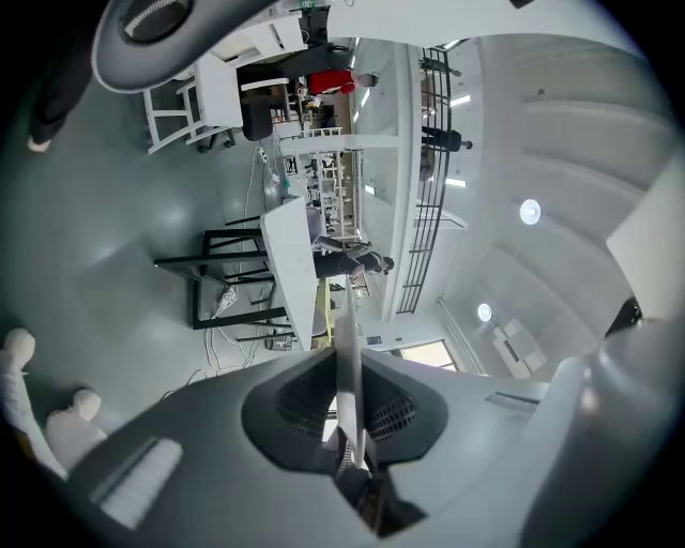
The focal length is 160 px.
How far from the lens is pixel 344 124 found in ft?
18.084

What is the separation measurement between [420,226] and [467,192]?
2567 millimetres

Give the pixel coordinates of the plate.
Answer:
[348, 353]

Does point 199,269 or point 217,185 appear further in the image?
point 217,185

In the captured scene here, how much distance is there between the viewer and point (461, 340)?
4078mm

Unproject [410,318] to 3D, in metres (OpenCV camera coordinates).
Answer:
(2.472, 1.738, 5.453)

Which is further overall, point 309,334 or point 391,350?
point 391,350

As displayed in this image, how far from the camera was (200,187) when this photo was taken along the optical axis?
834mm

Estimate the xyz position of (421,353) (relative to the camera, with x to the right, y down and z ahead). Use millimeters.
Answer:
(2563, 2705, 4593)

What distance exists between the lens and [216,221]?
1034 mm

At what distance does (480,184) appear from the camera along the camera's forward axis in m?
3.615

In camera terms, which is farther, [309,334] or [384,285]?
[384,285]

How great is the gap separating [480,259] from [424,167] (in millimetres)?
3543

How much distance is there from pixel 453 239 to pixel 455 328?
9.291ft

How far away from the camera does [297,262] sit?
709mm

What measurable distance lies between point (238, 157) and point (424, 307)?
6.523 meters

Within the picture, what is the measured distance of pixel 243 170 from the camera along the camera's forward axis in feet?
4.569

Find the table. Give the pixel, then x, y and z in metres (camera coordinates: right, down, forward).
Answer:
(284, 268), at (-0.193, -0.008, 0.524)

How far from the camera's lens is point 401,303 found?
5.272m
